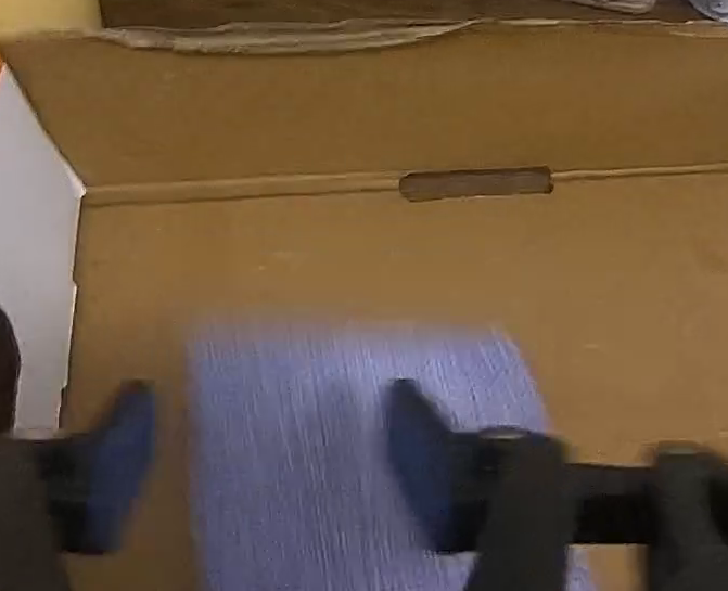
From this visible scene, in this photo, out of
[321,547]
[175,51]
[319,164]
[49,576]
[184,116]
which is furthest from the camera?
[319,164]

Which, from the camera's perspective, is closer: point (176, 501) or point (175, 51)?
point (176, 501)

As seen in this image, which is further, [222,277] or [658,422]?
[222,277]

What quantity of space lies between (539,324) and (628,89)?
91 millimetres

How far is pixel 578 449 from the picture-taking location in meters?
0.227

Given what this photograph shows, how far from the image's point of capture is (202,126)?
0.256 metres

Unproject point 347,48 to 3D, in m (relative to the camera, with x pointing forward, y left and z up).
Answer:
(0.241, 0.004, 0.075)

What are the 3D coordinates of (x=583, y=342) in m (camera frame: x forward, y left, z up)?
(0.253, -0.070, -0.016)

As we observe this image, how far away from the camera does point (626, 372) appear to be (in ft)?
0.809

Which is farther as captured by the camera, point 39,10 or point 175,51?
point 39,10

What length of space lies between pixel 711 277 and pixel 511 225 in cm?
7.7

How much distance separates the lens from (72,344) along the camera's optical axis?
23.5 cm

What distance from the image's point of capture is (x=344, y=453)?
21.6 centimetres

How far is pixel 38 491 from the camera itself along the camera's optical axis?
0.280ft

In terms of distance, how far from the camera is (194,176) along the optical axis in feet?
0.894

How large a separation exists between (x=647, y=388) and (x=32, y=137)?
206 mm

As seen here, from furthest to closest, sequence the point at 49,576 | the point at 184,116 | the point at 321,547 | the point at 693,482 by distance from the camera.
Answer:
the point at 184,116
the point at 321,547
the point at 693,482
the point at 49,576

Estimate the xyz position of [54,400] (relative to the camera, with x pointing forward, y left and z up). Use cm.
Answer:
(21.4, 8.5, -3.1)

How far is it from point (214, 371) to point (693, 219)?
0.187m

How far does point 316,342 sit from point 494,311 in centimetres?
5.8

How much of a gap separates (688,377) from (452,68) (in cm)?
12.6

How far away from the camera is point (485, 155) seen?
288 millimetres

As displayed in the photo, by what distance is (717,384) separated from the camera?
0.247 meters
